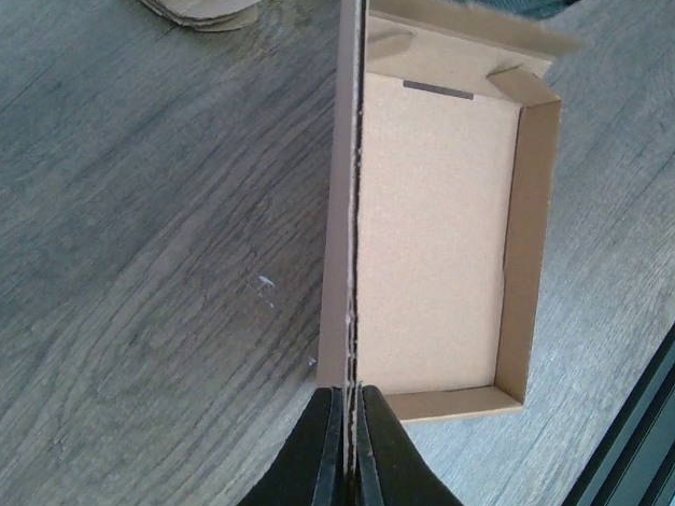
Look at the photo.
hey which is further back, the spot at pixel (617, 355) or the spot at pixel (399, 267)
the spot at pixel (617, 355)

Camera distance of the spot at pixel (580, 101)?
35.0 centimetres

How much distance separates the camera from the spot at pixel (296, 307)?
29.3 centimetres

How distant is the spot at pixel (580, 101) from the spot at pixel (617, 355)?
20.9 centimetres

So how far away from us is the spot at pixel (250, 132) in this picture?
31.2 centimetres

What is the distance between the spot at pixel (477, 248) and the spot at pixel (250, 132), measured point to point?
18.2 centimetres

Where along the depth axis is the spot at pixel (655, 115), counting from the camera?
35.6 centimetres

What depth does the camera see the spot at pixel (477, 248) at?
27.8 centimetres

